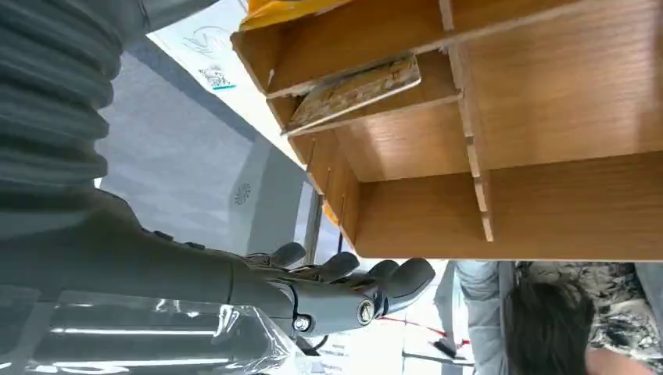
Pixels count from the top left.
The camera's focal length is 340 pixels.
Q: From the camera's point of view, which is nearer: point (388, 222) or point (492, 305)?
A: Point (388, 222), I think.
Q: Checking: how far is point (224, 132) from my camera right now? A rough figure will do.
A: 1716 millimeters.
Q: closest to cam between point (544, 198) and point (596, 86)?
A: Point (596, 86) is the nearer one.
Q: Could you estimate how far point (528, 305) is from the camera? A rough figure will do.
A: It's roughly 648 millimeters from the lens.
Q: what is distance of point (563, 282) to the camera
A rough figure will do.
A: It's about 664 millimeters away.
